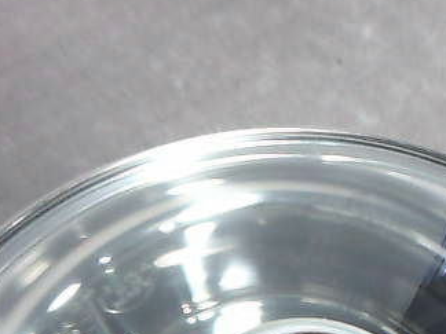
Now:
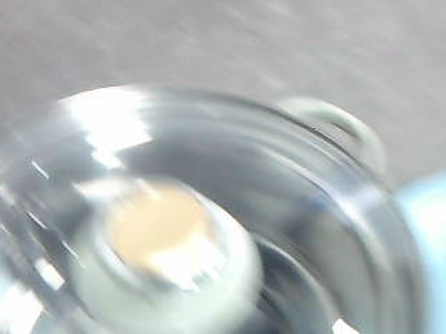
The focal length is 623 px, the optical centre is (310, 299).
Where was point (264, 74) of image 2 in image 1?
[356, 110]
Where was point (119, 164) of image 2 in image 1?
[216, 239]
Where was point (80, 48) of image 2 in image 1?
[150, 85]
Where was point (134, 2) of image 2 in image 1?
[207, 31]
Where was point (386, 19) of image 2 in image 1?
out of view
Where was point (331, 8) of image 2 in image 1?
[426, 32]
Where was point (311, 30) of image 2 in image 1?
[406, 57]
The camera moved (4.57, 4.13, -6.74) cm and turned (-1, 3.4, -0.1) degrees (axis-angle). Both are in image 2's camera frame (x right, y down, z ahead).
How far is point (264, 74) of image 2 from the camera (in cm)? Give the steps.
Same point in image 1: (356, 110)
Lens distortion: small
Corrected for the turn = (356, 110) rotated by (1, -3.4, 0.1) degrees = (319, 99)
Parallax in x = 319 − 264 = 55 px
Pixels from centre = 319 − 310 = 9 px
Depth = (focal length × move right − pixels from centre × move ahead) ÷ parallax = (623 × 4.57 − 9 × (-6.74)) ÷ 55 = (2847.11 − (-60.66)) ÷ 55 = 2907.77 ÷ 55 = 52.9 cm
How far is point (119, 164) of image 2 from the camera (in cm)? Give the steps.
Same point in image 1: (216, 239)
Lens distortion: small
Corrected for the turn = (216, 239) rotated by (1, -3.4, 0.1) degrees = (178, 227)
Parallax in y = 227 − 164 = 63 px
Pixels from centre = 227 − 299 = -72 px
Depth = (focal length × move down − pixels from centre × move ahead) ÷ parallax = (623 × 4.13 − (-72) × (-6.74)) ÷ 63 = (2572.99 − 485.28) ÷ 63 = 2087.71 ÷ 63 = 33.1 cm
